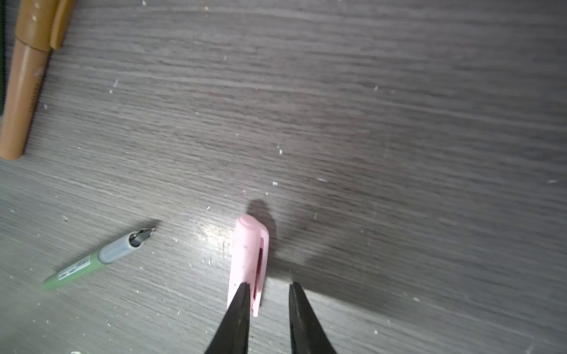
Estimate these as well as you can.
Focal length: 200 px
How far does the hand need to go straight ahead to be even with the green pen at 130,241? The green pen at 130,241: 2.7 cm.
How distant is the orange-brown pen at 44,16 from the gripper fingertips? Looks like 17.1 cm.
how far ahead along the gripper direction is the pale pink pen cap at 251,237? 1.3 cm more.
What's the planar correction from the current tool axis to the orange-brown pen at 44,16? It's 11.2 cm to the left and 11.1 cm up in the gripper's frame.
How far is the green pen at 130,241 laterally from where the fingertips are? 7.9 cm to the left, approximately.
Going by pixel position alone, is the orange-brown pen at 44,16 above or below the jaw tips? The orange-brown pen at 44,16 appears above the jaw tips in the image.
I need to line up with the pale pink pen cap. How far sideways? I'd say 0.9 cm to the left.
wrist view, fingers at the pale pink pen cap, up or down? It's up.
